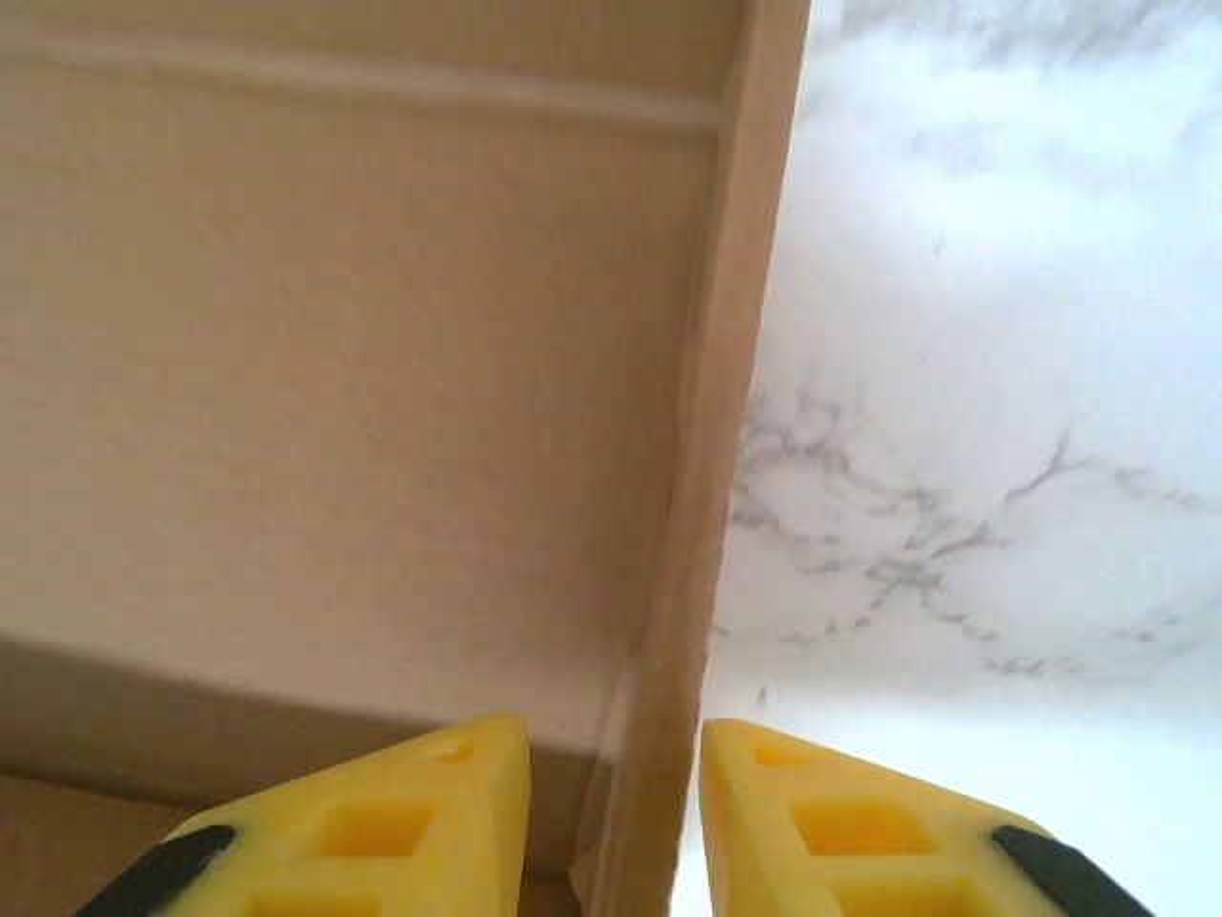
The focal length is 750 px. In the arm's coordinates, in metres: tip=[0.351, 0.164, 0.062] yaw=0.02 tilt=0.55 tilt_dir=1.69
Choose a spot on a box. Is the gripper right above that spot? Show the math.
Box: pixel (384, 287)
Spot straight below the gripper: (632, 681)
Offset right in the image ≈ -0.052 m
Offset up in the image ≈ 0.081 m
Image right, in the arm's axes = (cos(yaw), sin(yaw)) = (cos(0.02), sin(0.02)) = (1.000, 0.020)
Image up, in the arm's axes = (-sin(yaw), cos(yaw)) = (-0.020, 1.000)
Move = offset right × image right + offset up × image up = -0.052 × (1.000, 0.020) + 0.081 × (-0.020, 1.000) = (-0.054, 0.080) m
Target = tip + move = (0.351, 0.164) + (-0.054, 0.080) = (0.297, 0.244) m
Length of the move = √((-0.054)² + 0.080²) = 0.097 m
Lined up (within 0.02 m)? 0.097 ≥ 0.02, so no
